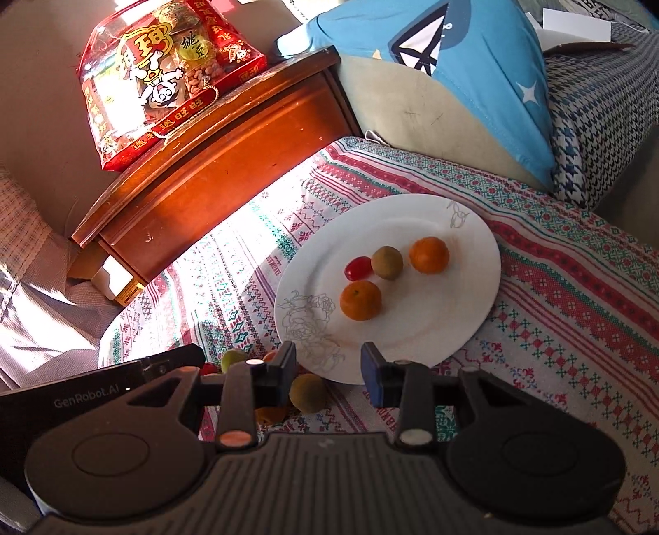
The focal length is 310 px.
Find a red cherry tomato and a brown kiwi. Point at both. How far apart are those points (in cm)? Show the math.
Red cherry tomato: at (358, 266), depth ≈ 26.5 cm
Brown kiwi: at (387, 262), depth ≈ 24.6 cm
Gap across the image ≈ 2.2 cm
Depth gap = 26.5 − 24.6 = 1.9 cm
Straight-line distance = √(gap across the image² + depth gap²) = √(2.2² + 1.9²) = 2.9 cm
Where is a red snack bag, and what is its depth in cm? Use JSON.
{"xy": [164, 78], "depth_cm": 43.3}
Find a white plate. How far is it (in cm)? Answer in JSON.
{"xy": [465, 296], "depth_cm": 20.8}
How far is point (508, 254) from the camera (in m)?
0.219
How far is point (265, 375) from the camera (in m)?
0.095
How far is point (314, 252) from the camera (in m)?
0.317
